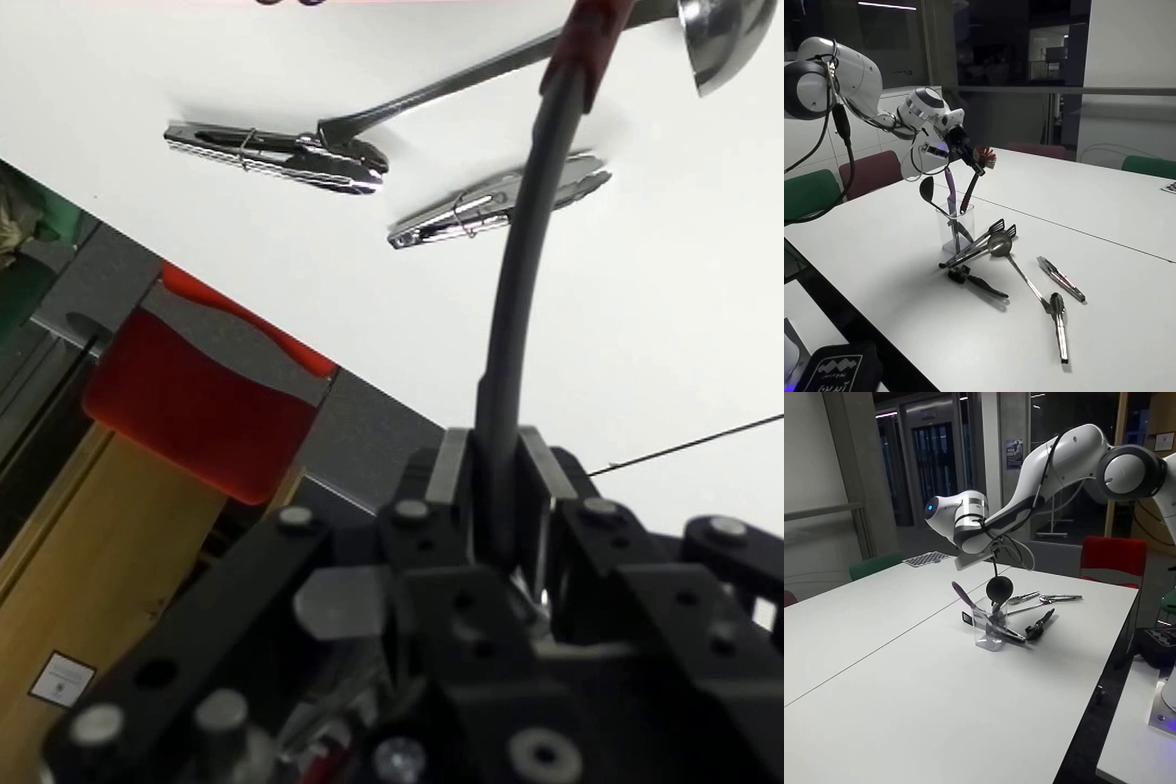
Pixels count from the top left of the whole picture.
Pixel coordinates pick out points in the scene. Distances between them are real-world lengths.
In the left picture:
<question>Can you measure point x=629, y=168 to point x=297, y=68?</question>
<answer>234 millimeters.</answer>
<question>If I'm looking through this camera, how far away is point x=79, y=101?</question>
<answer>658 millimeters.</answer>
<question>Please tell me the depth of point x=629, y=168 as seen from the camera.</question>
<answer>473 millimeters.</answer>
<question>how much further is point x=297, y=68 than point x=148, y=735 from the cam</question>
<answer>434 millimeters.</answer>
<question>Is point x=130, y=391 further back in the scene than point x=129, y=539?</question>
<answer>No.</answer>
